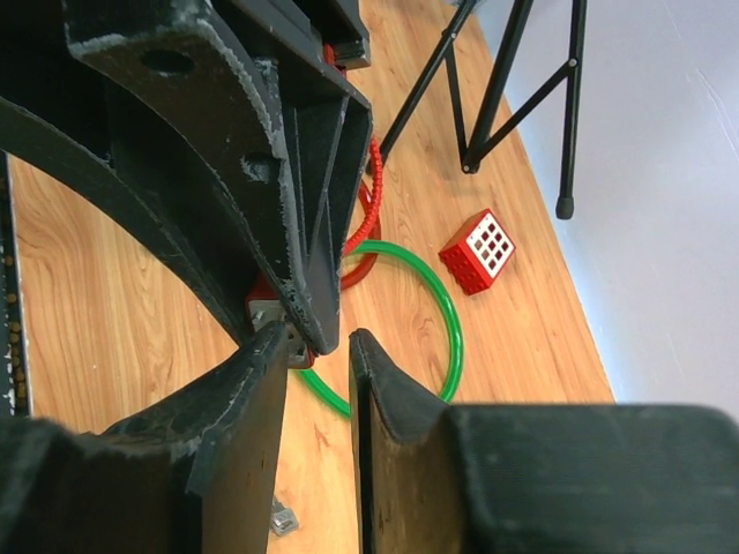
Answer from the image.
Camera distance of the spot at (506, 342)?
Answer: ~0.608 m
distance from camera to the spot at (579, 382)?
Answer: ~0.681 m
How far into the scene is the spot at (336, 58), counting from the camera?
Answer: ~0.140 m
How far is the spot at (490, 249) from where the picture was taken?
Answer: ~0.592 m
